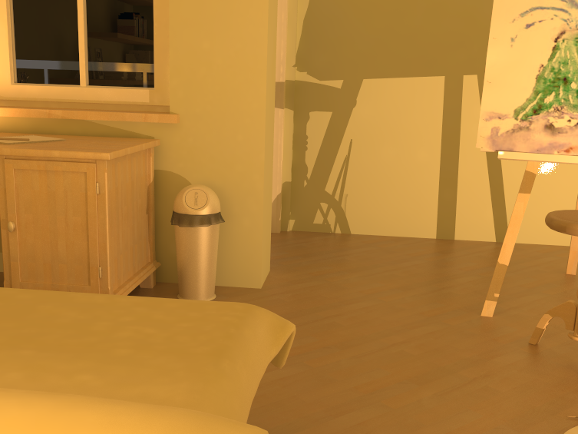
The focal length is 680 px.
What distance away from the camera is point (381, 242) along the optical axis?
449 centimetres

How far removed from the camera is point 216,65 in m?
3.20

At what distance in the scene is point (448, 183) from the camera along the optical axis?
4575 mm

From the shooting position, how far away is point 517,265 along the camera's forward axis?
4012mm

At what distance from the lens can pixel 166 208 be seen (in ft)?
11.0

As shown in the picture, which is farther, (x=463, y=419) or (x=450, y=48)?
(x=450, y=48)

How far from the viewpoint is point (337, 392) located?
226 centimetres

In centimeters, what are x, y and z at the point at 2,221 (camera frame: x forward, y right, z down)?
(272, -115, 2)

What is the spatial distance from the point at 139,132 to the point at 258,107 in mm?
592

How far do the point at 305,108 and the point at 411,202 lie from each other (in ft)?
3.13

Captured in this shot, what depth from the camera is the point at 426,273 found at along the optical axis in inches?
148

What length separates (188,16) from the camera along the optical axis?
3169 mm

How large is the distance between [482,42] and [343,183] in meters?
1.25

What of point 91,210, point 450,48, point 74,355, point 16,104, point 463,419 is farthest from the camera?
point 450,48

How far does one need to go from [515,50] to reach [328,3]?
1724mm

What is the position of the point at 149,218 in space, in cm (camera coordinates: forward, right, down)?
(327, -67, 1)

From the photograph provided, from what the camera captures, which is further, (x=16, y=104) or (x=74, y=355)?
(x=16, y=104)

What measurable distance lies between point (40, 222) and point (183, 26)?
1136 millimetres

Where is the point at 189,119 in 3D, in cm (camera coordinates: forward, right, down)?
(326, -47, -46)

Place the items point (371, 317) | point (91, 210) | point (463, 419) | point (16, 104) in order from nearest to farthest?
point (463, 419)
point (91, 210)
point (371, 317)
point (16, 104)

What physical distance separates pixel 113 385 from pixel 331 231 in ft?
11.4

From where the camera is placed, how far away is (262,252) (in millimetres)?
3378

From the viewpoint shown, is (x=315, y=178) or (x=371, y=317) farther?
(x=315, y=178)
